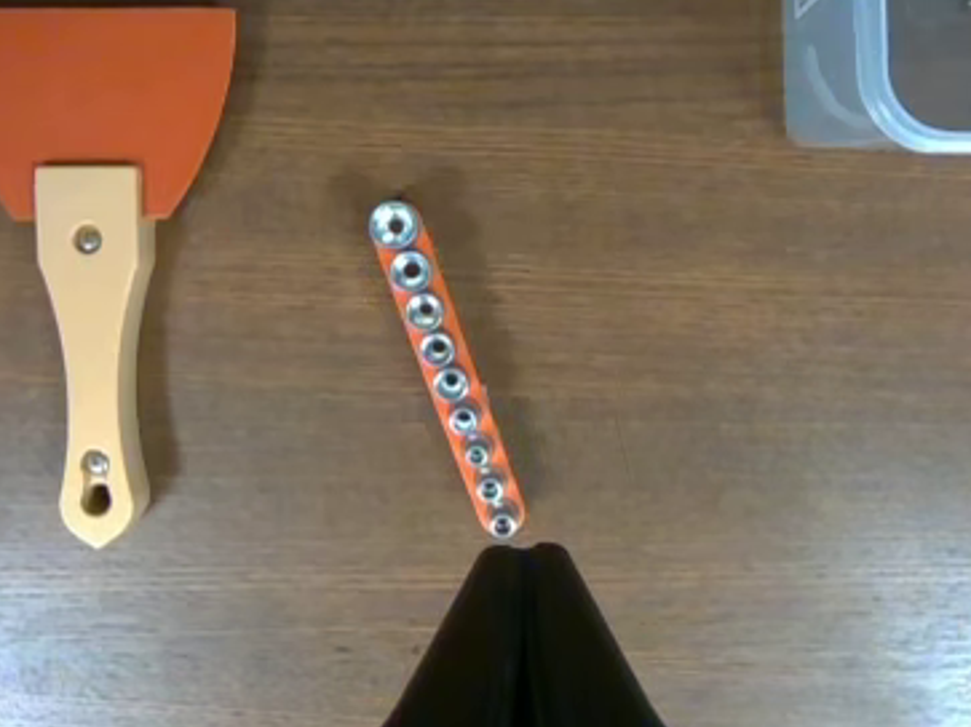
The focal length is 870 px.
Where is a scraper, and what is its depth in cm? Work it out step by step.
Pixel: (94, 268)
Endpoints: (86, 9), (86, 541)
Size in the image = 541 - 9 = 532 px
True size ≈ 17.9 cm
Distance = focal length · true size / size in the image = 870 · 17.9 / 532 = 29.3 cm
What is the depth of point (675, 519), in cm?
31.4
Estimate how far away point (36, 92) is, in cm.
28.9
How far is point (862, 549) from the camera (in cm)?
31.7
